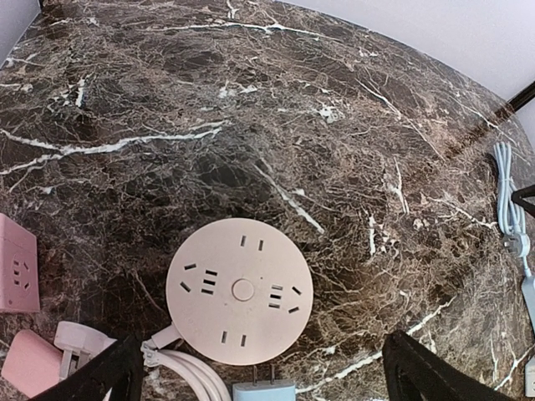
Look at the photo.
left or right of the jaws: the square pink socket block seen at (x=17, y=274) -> Left.
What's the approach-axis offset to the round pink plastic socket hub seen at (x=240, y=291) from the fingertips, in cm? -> 7.8 centimeters.
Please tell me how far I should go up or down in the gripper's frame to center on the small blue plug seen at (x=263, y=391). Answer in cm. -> Down 9.3 centimeters.
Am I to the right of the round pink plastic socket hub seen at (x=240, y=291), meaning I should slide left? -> Yes.
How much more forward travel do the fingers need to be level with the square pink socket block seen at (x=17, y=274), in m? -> 0.040 meters.
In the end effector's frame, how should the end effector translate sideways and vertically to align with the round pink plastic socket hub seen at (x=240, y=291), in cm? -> Left 1.6 centimeters, then down 3.9 centimeters.
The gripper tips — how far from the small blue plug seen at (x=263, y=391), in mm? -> 99 millimeters.
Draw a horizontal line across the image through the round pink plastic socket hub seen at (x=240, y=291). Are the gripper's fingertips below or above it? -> Below.
